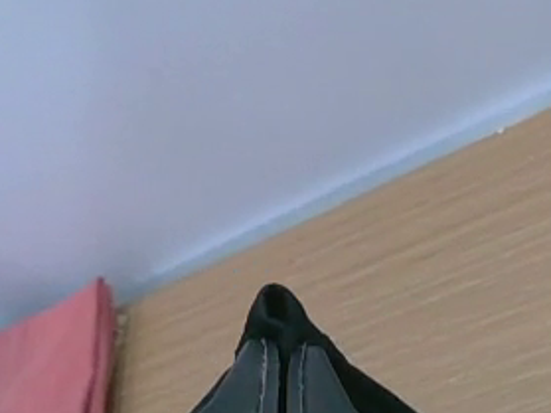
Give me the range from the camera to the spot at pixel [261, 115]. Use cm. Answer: Roughly 83.0 cm.
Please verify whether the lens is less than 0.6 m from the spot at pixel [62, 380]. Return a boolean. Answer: false
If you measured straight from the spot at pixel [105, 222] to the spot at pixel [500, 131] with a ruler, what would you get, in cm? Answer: Somewhere around 47.5 cm.
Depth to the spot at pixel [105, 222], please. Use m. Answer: About 0.952 m from the camera.
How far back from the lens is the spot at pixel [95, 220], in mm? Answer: Approximately 949 mm.
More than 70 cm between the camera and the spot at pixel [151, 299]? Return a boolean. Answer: true
